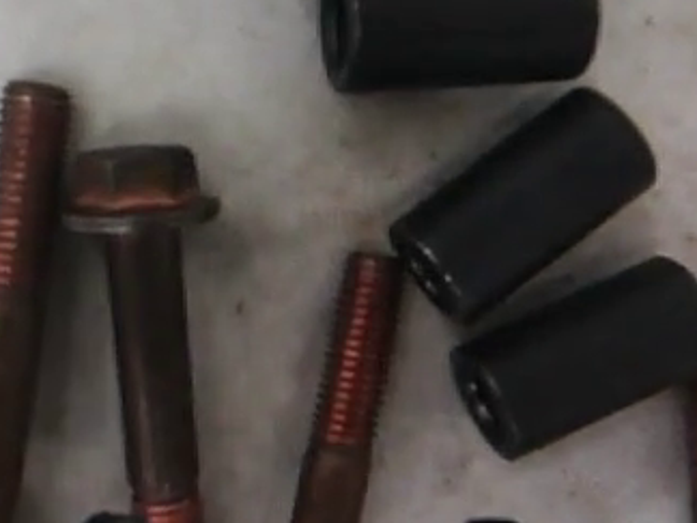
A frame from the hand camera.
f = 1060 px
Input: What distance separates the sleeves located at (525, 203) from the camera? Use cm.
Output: 13.3
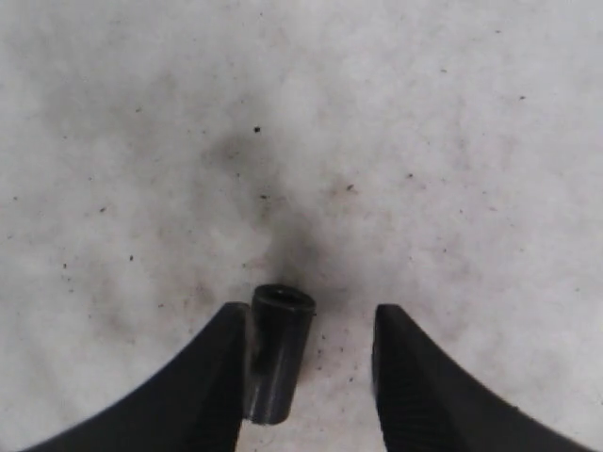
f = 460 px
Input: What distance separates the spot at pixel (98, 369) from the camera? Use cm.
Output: 14.7
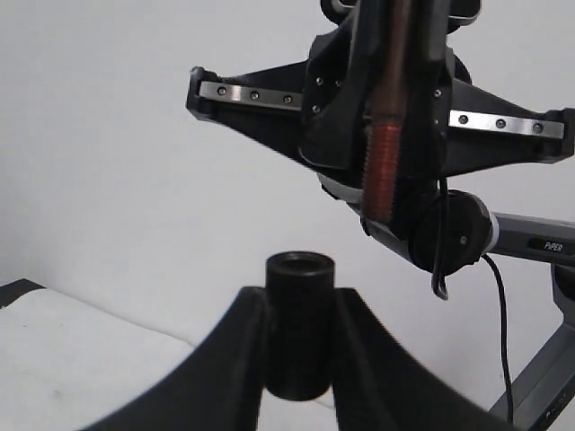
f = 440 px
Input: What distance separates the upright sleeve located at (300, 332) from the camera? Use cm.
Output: 10.4
